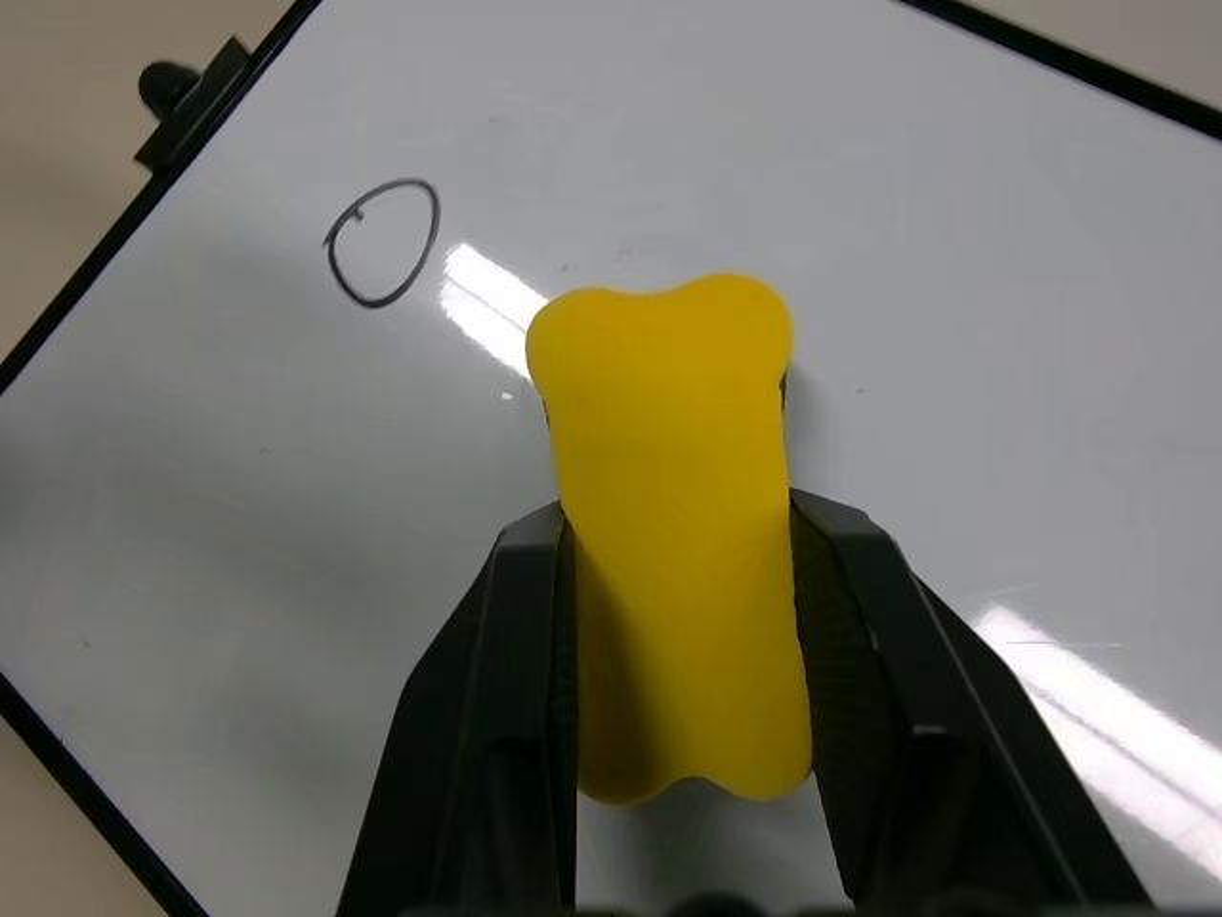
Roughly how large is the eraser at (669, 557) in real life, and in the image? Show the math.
True span ≈ 6.0 cm
Opposite edges: (657, 293), (680, 780)
Apparent span = sqrt((680 - 657)^2 + (780 - 293)^2) = 488 px
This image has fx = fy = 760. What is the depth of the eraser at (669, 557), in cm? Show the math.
Depth = focal length * true span / apparent span = 760 * 6.0 / 488 = 9.3 cm
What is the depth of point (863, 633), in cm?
6.9
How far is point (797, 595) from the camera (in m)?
0.090
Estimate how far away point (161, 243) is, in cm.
15.7
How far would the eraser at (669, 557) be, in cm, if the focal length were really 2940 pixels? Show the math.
Depth = focal length * true span / apparent span = 2940 * 6.0 / 488 = 36.1 cm
